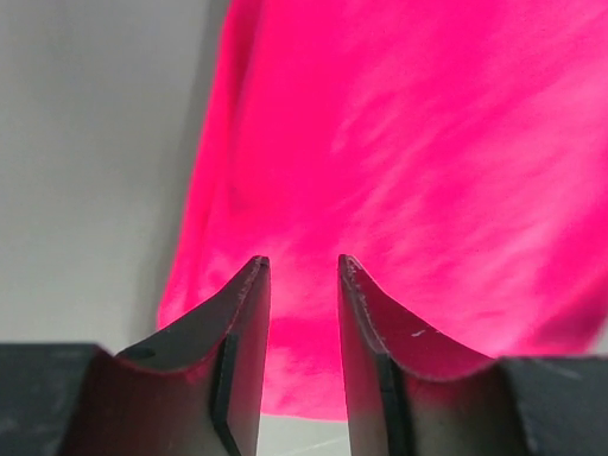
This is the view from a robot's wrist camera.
The surface at (239,25) has a depth from the camera of 0.149 meters.
The surface at (276,225) is more remote from the camera than the surface at (220,423) by 0.106 meters.
The camera sees the surface at (283,305) at a depth of 0.191 meters.
